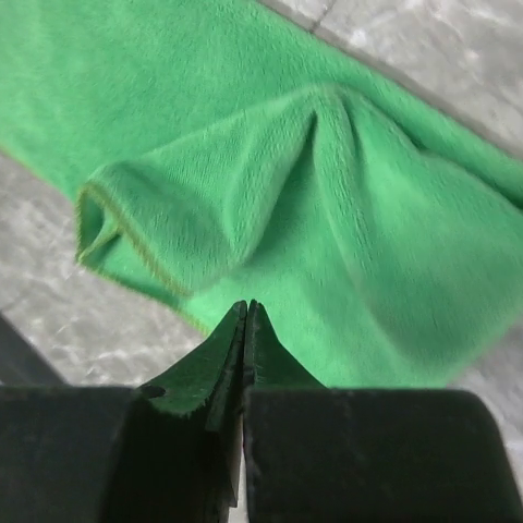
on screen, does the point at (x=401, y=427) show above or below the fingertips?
below
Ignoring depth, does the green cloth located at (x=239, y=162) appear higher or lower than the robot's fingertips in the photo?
higher
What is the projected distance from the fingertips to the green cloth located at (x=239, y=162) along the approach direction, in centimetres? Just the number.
4.7
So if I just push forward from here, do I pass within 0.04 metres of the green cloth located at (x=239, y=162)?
yes
